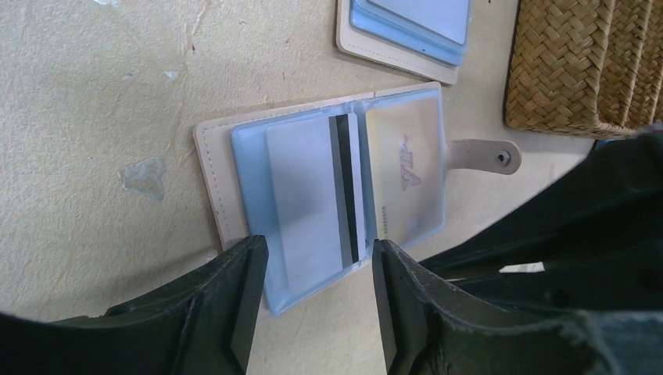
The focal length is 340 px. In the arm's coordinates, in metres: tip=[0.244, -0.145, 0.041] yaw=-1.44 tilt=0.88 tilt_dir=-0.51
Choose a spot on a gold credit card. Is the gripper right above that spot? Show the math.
Gold credit card: pixel (403, 123)
Spot straight below the gripper: (292, 231)
Gap right in the image ≈ 0.071 m
Gap up in the image ≈ 0.054 m
Image right, in the arm's axes = (cos(yaw), sin(yaw)) = (cos(-1.44), sin(-1.44)) = (0.130, -0.991)
Image up, in the arm's axes = (-sin(yaw), cos(yaw)) = (0.991, 0.130)
Move = gap right × image right + gap up × image up = 0.071 × (0.130, -0.991) + 0.054 × (0.991, 0.130) = (0.063, -0.063) m
Goal = tip + move = (0.244, -0.145) + (0.063, -0.063) = (0.307, -0.208) m
Distance to move = √(0.063² + (-0.063)²) = 0.089 m
Lined up (within 0.02 m)? 0.089 ≥ 0.02, so no
